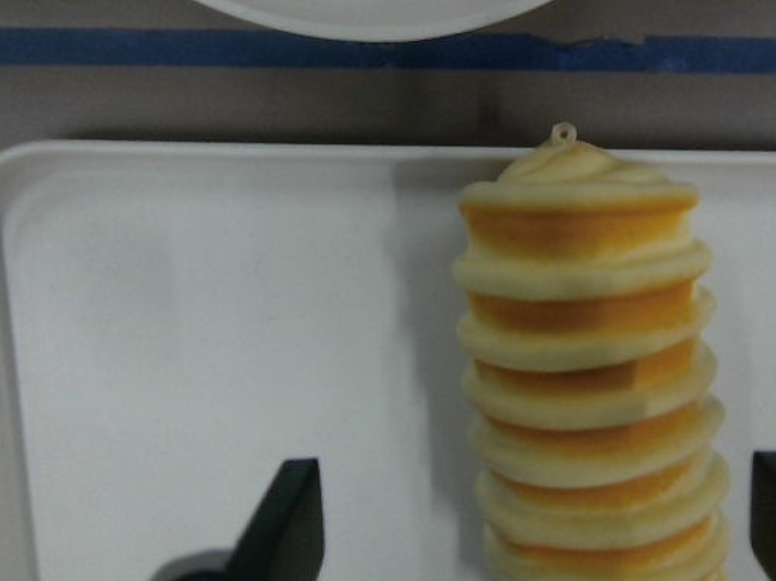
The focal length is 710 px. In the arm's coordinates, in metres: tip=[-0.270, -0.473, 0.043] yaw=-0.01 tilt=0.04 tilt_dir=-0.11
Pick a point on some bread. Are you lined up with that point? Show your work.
Bread: at (588, 368)
Where the gripper would land: (529, 460)
Gap right in the picture ~ 0.013 m
Gap up in the picture ~ 0.023 m
Picture right, in the arm's axes = (cos(yaw), sin(yaw)) = (cos(-0.01), sin(-0.01)) = (1.000, -0.010)
Picture up, in the arm's axes = (-sin(yaw), cos(yaw)) = (0.010, 1.000)
Move = gap right * picture right + gap up * picture up = 0.013 * (1.000, -0.010) + 0.023 * (0.010, 1.000) = (0.013, 0.023) m
New position = tip + move = (-0.270, -0.473) + (0.013, 0.023) = (-0.257, -0.450) m
Length of the move = sqrt(0.013**2 + 0.023**2) = 0.026 m
Lined up (within 0.02 m)? 0.026 >= 0.02, so no
